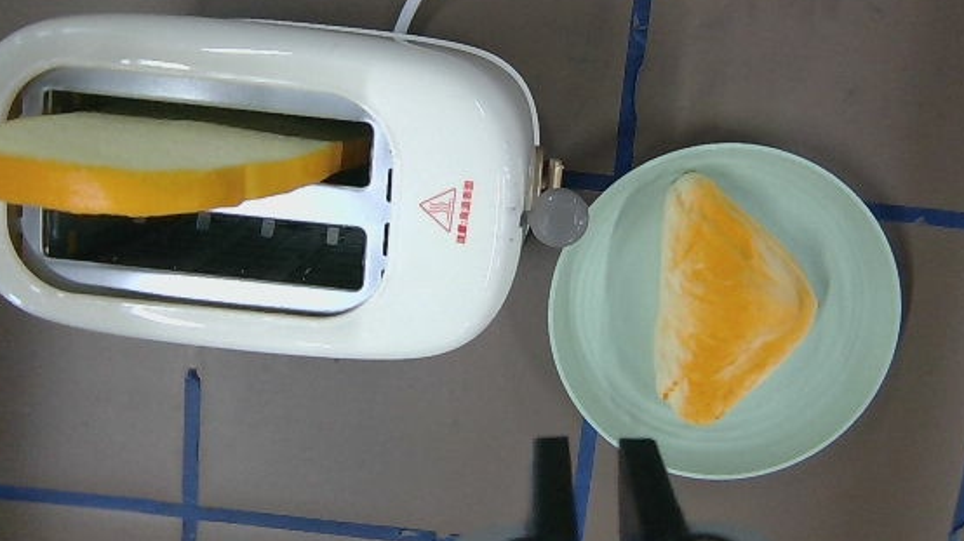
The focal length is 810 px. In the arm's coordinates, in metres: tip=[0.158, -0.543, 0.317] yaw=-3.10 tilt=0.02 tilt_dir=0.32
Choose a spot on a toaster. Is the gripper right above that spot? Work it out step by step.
Toaster: pixel (387, 258)
Going straight down, the gripper lands at: (566, 232)
Gap right in the picture ≈ -0.072 m
Gap up in the picture ≈ 0.016 m (measured parallel to the ground, though from here the point appears below the landing spot)
Picture right, in the arm's axes = (cos(yaw), sin(yaw)) = (cos(-3.10), sin(-3.10)) = (-0.999, -0.042)
Picture up, in the arm's axes = (-sin(yaw), cos(yaw)) = (0.042, -0.999)
Move = gap right · picture right + gap up · picture up = -0.072 · (-0.999, -0.042) + 0.016 · (0.042, -0.999) = (0.073, -0.013) m
Target = tip + move = (0.158, -0.543) + (0.073, -0.013) = (0.231, -0.556) m
Length of the move = √(0.073² + (-0.013)²) = 0.074 m
Lined up (within 0.02 m)? 0.074 ≥ 0.02, so no
